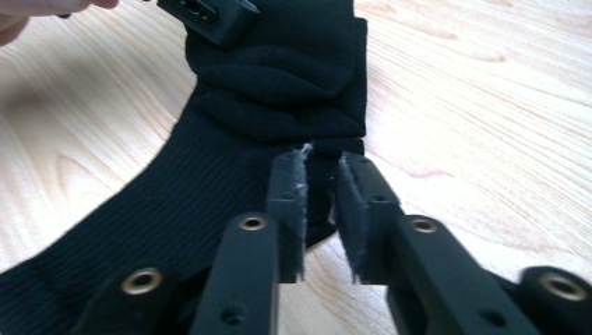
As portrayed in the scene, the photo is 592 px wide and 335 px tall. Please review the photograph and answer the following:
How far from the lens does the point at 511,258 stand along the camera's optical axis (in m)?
0.123

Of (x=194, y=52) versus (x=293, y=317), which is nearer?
(x=293, y=317)

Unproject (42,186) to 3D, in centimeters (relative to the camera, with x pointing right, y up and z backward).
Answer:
(-12.7, -1.0, -15.1)

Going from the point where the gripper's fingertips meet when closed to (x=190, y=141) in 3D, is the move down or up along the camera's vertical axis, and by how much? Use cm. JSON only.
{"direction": "up", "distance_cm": 1.9}

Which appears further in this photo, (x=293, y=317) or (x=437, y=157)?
(x=437, y=157)

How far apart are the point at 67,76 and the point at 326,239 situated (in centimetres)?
19.7

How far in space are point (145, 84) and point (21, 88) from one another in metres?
0.080

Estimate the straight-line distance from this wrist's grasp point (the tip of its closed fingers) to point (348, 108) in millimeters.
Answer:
55

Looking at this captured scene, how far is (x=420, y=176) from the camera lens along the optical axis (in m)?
0.145

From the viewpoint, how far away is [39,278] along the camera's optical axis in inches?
3.85

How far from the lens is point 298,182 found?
8.5 centimetres

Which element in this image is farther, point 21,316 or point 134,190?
point 134,190

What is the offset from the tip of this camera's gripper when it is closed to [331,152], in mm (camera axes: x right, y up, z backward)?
(8, 13, -28)

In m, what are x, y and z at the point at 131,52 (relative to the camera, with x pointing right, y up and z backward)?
(-0.111, 0.078, -0.204)

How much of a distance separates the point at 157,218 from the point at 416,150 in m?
0.124

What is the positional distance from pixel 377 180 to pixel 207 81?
0.343 feet

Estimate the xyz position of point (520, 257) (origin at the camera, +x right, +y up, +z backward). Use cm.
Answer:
(9.2, -3.7, -12.3)

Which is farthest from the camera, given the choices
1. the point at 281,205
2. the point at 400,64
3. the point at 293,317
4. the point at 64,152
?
the point at 400,64

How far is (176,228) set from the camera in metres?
0.116

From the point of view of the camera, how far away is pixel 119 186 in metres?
0.149

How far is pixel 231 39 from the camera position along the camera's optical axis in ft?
0.453

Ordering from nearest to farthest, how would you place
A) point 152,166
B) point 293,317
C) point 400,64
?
point 293,317 → point 152,166 → point 400,64

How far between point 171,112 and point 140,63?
53mm

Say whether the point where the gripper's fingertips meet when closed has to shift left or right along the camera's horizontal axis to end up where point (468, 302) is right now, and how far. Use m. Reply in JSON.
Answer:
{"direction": "right", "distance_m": 0.020}

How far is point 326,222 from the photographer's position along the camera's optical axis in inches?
4.63

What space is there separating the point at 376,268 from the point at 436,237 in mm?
19

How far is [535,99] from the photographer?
0.167 m
